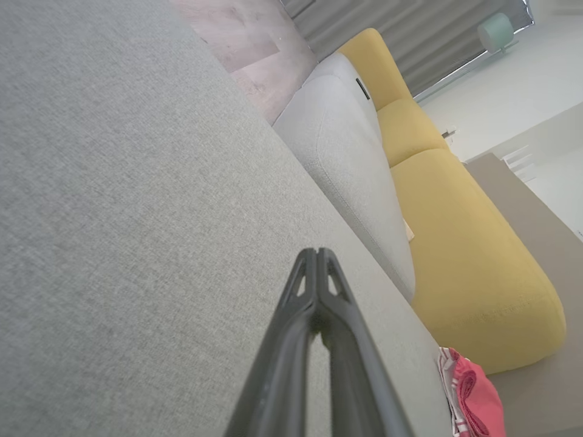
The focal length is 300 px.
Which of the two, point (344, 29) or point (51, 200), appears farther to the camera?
point (344, 29)

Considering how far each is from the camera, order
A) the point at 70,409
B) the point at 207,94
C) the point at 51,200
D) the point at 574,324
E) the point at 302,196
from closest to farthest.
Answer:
the point at 70,409 < the point at 51,200 < the point at 207,94 < the point at 302,196 < the point at 574,324

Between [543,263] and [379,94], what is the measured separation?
2.081 m

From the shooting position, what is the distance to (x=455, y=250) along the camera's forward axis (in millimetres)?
936

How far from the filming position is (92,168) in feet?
0.537

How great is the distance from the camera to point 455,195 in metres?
1.158

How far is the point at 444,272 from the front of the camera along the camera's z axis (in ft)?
2.949

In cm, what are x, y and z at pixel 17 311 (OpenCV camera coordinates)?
(-10.4, 3.5, 11.4)

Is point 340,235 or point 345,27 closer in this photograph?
point 340,235

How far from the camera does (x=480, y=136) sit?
1943 millimetres

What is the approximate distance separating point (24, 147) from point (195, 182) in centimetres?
9.5

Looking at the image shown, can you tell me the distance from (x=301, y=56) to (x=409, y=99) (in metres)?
1.036

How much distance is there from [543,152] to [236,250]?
2.226m

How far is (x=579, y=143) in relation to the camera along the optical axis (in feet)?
5.376

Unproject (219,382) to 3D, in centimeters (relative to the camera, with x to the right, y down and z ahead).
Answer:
(-4.0, 9.2, 16.4)

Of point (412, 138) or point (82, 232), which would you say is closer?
point (82, 232)

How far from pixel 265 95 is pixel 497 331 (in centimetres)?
140.2

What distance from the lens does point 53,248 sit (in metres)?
0.133

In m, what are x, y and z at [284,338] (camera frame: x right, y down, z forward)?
(-0.002, 0.027, 0.065)

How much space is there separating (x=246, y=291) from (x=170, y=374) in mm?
73

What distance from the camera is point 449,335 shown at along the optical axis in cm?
78.7

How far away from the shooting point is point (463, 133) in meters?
2.106

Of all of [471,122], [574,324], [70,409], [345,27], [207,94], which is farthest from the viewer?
[345,27]
